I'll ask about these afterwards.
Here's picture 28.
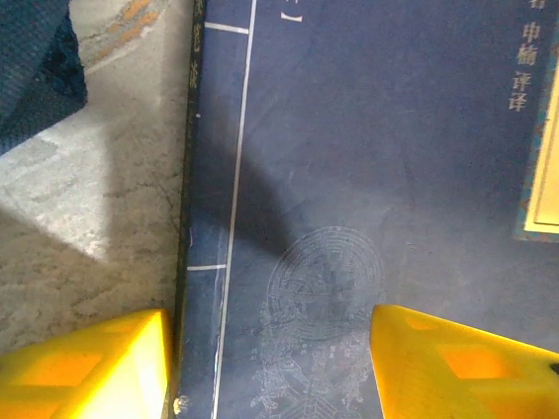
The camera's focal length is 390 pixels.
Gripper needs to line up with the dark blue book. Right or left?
Right
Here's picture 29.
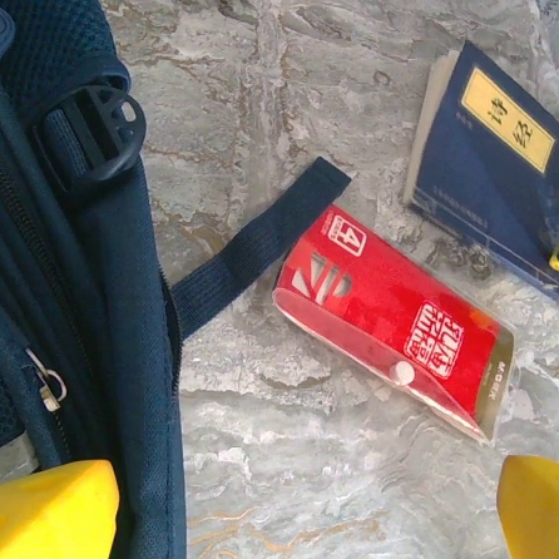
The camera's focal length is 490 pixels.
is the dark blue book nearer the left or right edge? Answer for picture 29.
Right
